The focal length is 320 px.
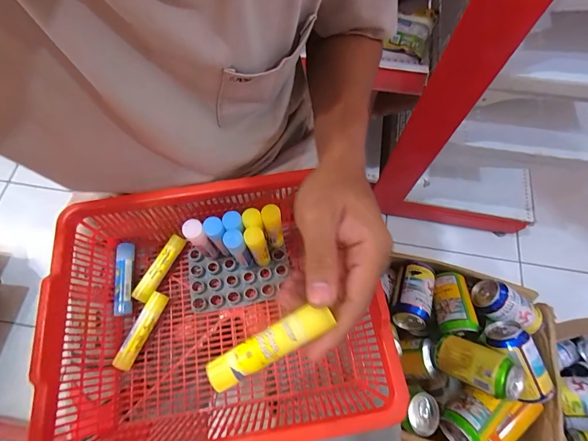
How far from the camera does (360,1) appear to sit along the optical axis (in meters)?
0.276

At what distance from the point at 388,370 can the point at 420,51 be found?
571 mm

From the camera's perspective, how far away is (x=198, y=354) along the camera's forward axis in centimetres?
33.9

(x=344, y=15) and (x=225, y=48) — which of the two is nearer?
(x=225, y=48)

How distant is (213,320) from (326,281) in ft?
0.689

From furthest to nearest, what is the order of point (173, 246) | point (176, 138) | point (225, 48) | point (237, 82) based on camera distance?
1. point (173, 246)
2. point (176, 138)
3. point (237, 82)
4. point (225, 48)

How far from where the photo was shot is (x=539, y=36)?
1.743 ft

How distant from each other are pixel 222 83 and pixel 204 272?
0.208 m

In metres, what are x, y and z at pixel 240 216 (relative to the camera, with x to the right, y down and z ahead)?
(-0.052, -0.003, 0.311)

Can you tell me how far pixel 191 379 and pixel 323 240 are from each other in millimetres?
234

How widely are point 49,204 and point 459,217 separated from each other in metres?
1.346

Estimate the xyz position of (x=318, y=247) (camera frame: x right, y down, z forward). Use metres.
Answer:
(0.015, 0.017, 0.196)

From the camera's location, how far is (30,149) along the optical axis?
28.2 centimetres

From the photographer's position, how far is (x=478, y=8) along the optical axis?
0.420 meters

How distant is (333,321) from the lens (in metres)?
0.189

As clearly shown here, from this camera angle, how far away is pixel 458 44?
1.543 ft

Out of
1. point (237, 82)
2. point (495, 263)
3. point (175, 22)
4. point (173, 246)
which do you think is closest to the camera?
point (175, 22)

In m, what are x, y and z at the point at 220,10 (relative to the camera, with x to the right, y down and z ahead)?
(-0.047, -0.134, 0.204)

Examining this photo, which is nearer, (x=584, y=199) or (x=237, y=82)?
(x=237, y=82)

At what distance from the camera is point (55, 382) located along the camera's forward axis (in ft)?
0.864

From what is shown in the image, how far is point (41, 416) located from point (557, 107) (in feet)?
3.141

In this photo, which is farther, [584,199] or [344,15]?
[584,199]

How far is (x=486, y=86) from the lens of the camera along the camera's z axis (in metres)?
0.515
